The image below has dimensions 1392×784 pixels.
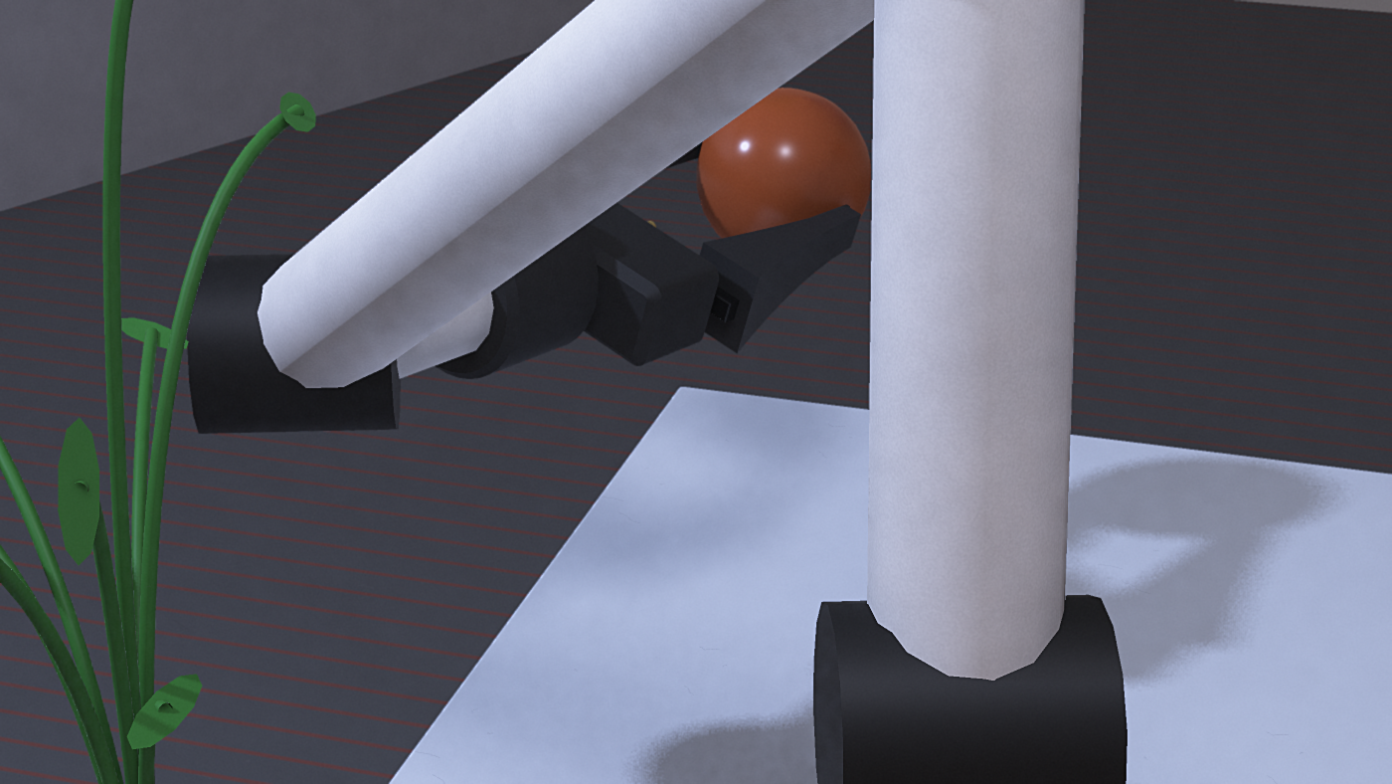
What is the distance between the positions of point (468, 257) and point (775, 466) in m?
0.463

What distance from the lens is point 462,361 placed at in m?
0.892

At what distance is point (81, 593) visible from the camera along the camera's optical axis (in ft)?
8.200

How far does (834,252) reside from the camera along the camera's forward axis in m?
0.996

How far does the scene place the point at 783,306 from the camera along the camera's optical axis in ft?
10.531

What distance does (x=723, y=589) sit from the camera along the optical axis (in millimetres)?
1052

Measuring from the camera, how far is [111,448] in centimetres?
60.1

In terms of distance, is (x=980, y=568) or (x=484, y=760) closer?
(x=980, y=568)

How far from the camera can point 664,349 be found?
2.990 feet

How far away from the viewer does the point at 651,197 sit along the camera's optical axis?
11.774 ft

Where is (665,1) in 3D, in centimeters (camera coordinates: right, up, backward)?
(-0.7, 9.5, -61.0)

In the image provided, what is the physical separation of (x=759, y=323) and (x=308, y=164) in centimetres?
284.5

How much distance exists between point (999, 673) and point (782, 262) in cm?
38.8

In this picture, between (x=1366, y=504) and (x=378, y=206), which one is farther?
(x=1366, y=504)

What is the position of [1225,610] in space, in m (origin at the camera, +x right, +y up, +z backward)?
(0.219, -0.090, -1.039)

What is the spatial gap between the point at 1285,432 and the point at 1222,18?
1.785 meters

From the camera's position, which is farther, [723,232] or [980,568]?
[723,232]
